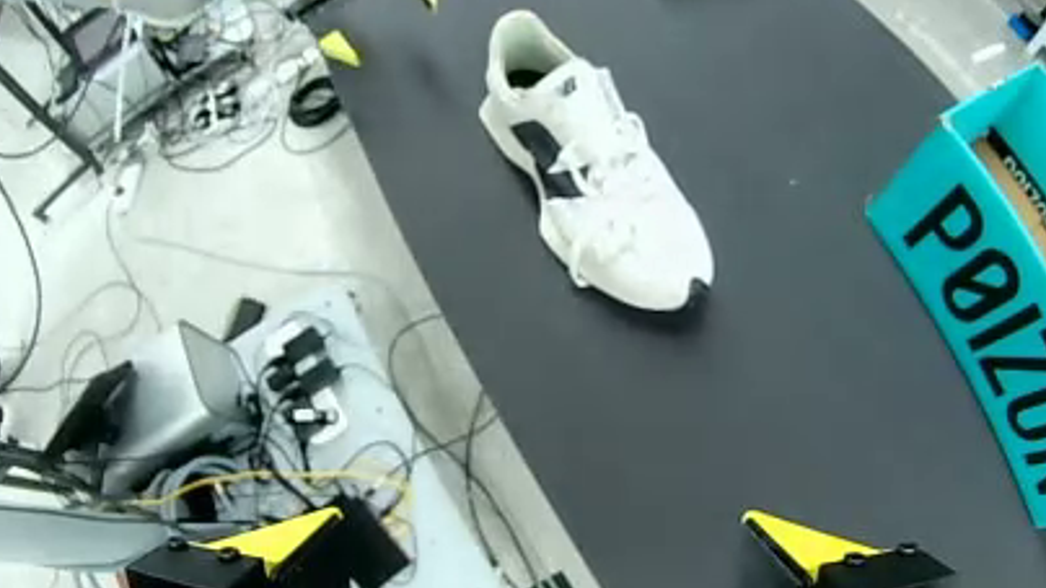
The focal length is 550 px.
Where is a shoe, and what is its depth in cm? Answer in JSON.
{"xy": [620, 221], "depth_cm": 40.8}
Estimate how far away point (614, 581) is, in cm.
39.0
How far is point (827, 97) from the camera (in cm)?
53.2
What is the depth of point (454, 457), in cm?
116.2
